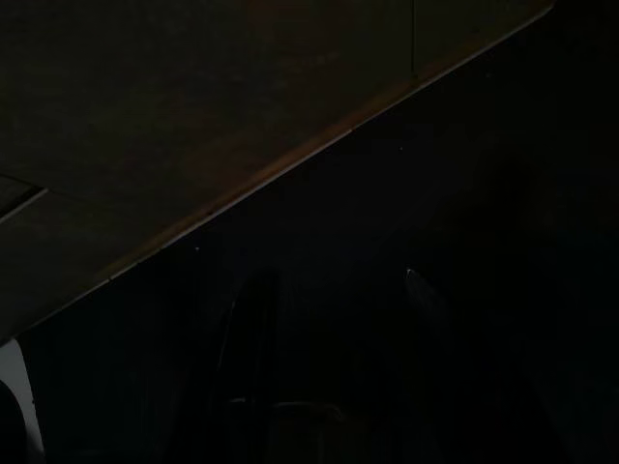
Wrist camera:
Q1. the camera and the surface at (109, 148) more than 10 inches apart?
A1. yep

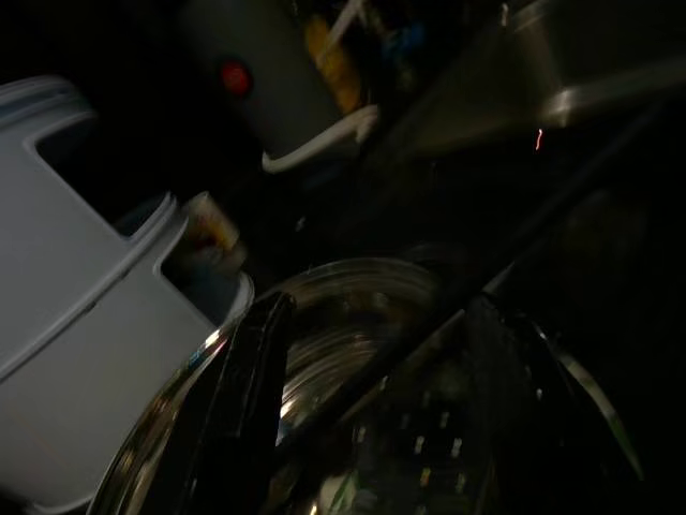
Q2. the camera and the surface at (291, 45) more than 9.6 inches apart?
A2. yep

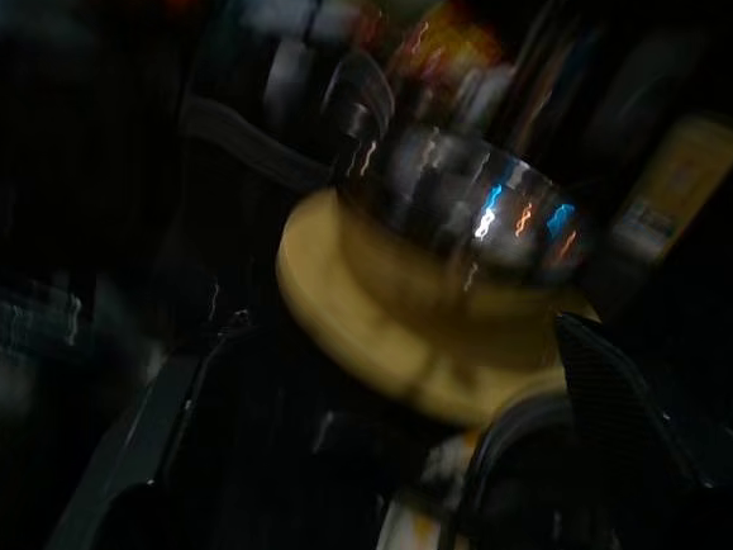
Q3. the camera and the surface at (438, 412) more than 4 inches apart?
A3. yep

